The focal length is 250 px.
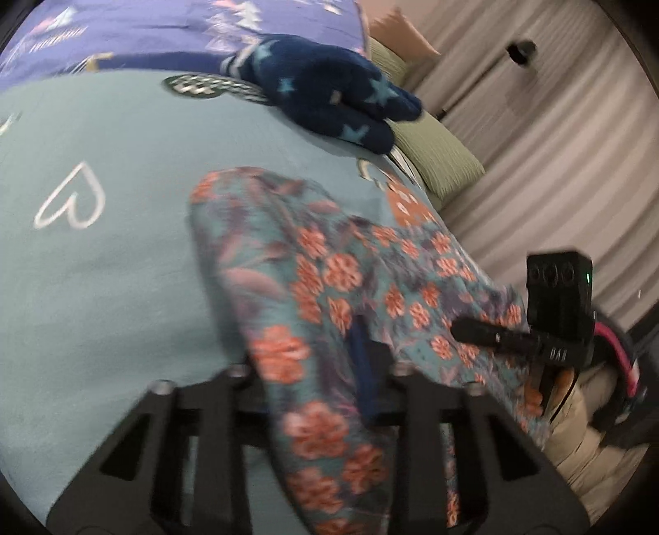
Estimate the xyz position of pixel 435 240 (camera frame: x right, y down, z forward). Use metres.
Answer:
(0.110, -0.020, 0.223)

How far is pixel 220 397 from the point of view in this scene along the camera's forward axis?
63 mm

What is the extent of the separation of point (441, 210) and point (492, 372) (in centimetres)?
119.0

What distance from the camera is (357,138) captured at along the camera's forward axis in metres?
0.292

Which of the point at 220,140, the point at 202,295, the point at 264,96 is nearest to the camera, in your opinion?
the point at 202,295

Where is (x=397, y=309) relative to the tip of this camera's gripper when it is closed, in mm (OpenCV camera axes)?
(44, -7, 6)

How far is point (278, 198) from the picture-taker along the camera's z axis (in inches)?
4.59

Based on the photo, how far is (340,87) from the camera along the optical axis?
230mm

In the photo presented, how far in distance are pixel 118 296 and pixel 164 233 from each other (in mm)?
38

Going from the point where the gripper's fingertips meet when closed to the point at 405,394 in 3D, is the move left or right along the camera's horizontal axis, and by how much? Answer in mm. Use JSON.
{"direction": "right", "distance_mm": 28}

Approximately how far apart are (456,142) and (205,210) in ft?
3.739

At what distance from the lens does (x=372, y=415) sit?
0.219ft

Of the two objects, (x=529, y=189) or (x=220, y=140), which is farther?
(x=529, y=189)

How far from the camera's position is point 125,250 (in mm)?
82

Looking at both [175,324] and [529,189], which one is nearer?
[175,324]

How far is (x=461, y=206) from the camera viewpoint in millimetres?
1095

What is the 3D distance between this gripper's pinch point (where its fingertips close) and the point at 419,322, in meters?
0.061

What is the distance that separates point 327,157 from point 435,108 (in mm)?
1270

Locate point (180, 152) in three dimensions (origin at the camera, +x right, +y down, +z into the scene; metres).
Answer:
(-0.089, -0.070, 0.135)

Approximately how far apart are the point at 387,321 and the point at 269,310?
7.0cm

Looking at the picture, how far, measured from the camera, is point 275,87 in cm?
23.7

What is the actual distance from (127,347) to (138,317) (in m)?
0.012

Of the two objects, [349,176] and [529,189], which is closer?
[349,176]

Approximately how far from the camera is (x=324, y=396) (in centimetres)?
7.1

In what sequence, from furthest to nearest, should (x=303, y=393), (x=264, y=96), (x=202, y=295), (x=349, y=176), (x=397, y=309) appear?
1. (x=264, y=96)
2. (x=349, y=176)
3. (x=397, y=309)
4. (x=202, y=295)
5. (x=303, y=393)

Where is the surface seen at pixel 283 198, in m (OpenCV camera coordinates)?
(-0.018, -0.030, 0.120)

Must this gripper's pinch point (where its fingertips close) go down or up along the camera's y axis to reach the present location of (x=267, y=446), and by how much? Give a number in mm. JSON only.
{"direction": "down", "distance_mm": 30}
